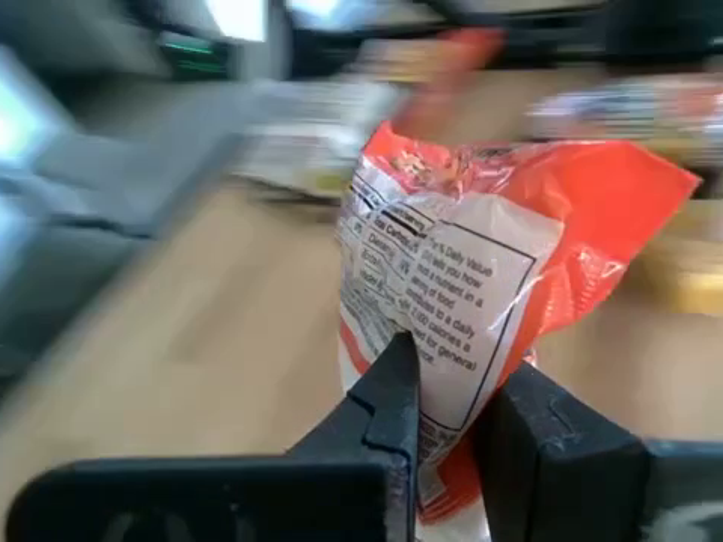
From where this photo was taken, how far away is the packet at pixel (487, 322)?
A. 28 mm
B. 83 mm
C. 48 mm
B.
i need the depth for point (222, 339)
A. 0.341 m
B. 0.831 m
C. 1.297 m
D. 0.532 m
A.
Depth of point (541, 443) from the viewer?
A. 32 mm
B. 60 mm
B.
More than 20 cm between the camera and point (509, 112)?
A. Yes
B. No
A.
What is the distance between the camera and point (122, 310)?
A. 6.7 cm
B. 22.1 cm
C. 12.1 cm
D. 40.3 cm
D.
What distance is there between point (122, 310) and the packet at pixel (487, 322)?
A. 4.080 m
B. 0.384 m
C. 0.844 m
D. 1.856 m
B.
